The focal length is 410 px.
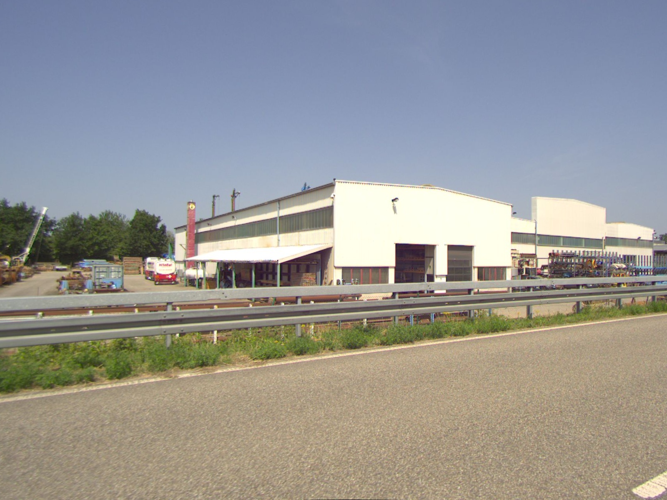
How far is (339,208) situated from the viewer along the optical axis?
1152 inches

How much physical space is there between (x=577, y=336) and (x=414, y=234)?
26.2 m

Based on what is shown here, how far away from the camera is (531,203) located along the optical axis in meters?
57.6

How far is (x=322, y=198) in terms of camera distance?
30267mm

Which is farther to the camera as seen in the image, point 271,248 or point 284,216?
point 284,216

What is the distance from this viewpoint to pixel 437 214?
113ft

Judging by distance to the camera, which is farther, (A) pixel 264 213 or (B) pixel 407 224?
(A) pixel 264 213

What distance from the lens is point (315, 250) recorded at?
1173 inches

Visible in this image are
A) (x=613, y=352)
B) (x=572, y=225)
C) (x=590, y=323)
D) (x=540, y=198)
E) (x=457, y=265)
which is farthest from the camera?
(x=572, y=225)

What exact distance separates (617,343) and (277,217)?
1266 inches

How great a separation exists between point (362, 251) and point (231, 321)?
24.5m

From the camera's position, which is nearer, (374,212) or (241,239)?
(374,212)

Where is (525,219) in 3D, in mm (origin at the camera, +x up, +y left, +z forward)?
(4151, -26725, 56146)

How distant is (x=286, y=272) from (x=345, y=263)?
5.89 metres

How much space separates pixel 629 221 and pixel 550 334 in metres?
84.2

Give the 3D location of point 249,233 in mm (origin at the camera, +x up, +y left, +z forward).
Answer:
(1677, 8632, 42748)

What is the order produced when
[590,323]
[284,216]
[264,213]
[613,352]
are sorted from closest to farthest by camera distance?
[613,352]
[590,323]
[284,216]
[264,213]

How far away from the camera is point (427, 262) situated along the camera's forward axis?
3500 centimetres

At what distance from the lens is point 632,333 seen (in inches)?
287

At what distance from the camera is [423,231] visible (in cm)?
3349

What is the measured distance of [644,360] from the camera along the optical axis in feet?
17.9

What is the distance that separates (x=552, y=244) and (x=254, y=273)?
45.8m

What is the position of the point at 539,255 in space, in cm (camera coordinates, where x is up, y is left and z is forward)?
(-80, -2977, 5800)
